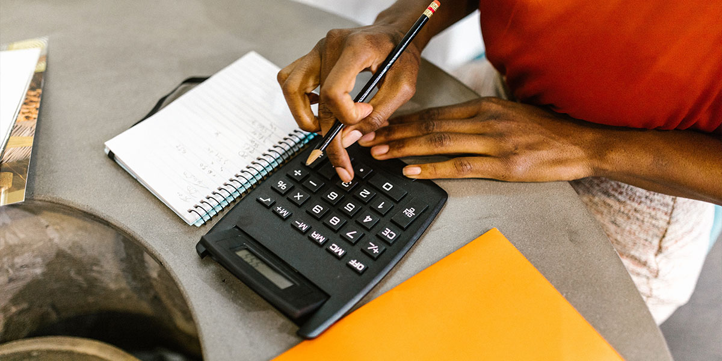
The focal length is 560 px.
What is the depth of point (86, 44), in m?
0.58
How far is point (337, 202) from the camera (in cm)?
43.9
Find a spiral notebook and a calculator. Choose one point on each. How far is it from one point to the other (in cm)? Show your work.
Spiral notebook: pixel (212, 140), depth ≈ 49.3 cm
Calculator: pixel (321, 233), depth ≈ 42.1 cm
Difference across the image ≈ 12.7 cm
Depth difference = 49.3 - 42.1 = 7.2 cm
Straight-line distance = sqrt(difference across the image^2 + depth difference^2) = sqrt(12.7^2 + 7.2^2) = 14.6 cm
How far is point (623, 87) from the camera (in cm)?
47.1
